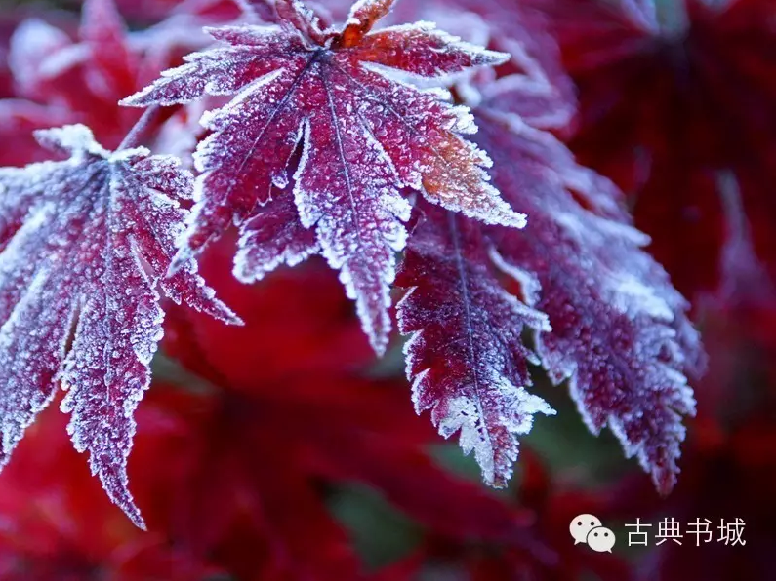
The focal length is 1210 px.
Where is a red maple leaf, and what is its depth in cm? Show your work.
Location: (560, 304)
Edge pixels: (475, 91), (663, 491)
Span in the image = √((663 − 475)² + (491 − 91)²) = 442 px
Physical span ≈ 4.8 cm
Depth = focal length × physical span ÷ span in the image = 1210 × 4.8 ÷ 442 = 13.1 cm
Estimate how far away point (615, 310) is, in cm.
13.4
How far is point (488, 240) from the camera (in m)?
0.134
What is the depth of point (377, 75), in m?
0.126
